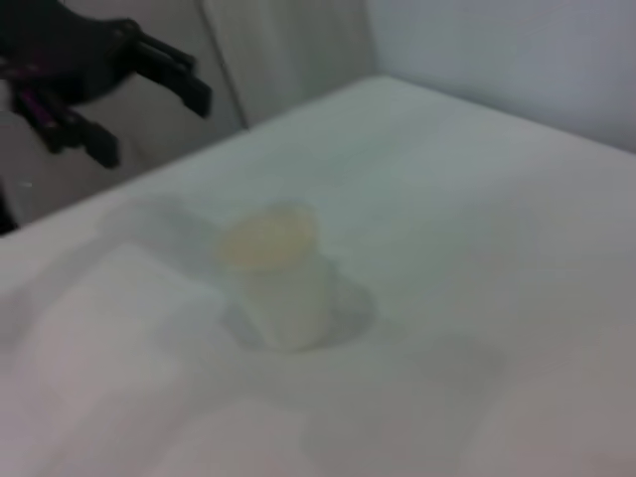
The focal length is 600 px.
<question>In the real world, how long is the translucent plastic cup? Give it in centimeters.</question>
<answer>roughly 10.1 centimeters</answer>
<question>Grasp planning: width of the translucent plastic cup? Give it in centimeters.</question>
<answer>roughly 6.4 centimeters</answer>
